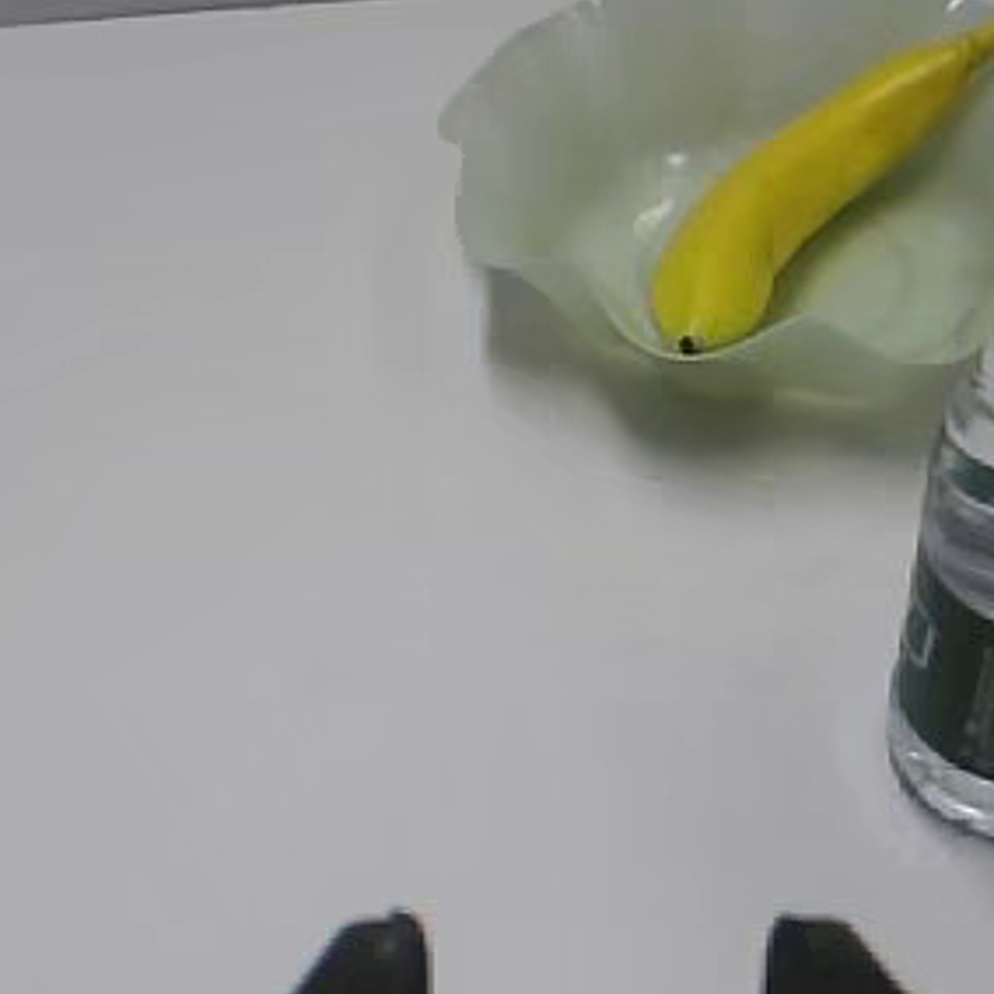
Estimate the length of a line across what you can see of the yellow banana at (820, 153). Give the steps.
Physical size: about 3.4 cm
Edge pixels: (787, 123), (864, 194)
Size in the image = sqrt((864 - 787)^2 + (194 - 123)^2) = 105 px
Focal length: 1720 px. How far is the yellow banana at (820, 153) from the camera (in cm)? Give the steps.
Depth = focal length * physical size / size in the image = 1720 * 3.4 / 105 = 55.7 cm
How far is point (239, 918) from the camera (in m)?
0.409
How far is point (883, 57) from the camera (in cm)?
59.0
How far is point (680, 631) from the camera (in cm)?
46.7
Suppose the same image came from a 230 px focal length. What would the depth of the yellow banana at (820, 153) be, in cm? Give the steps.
Depth = focal length * physical size / size in the image = 230 * 3.4 / 105 = 7.4 cm
